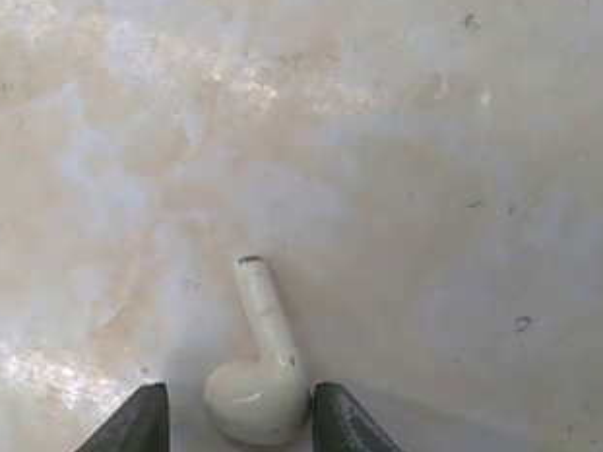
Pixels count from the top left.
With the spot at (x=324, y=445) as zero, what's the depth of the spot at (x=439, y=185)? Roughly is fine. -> 1 inch.
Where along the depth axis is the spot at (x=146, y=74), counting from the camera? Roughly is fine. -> 6 inches.
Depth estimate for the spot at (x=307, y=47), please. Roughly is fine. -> 6 inches.
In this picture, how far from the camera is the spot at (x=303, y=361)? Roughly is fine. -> 6 inches.
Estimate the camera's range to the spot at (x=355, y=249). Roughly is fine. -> 6 inches.
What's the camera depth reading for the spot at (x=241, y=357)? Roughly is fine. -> 6 inches.
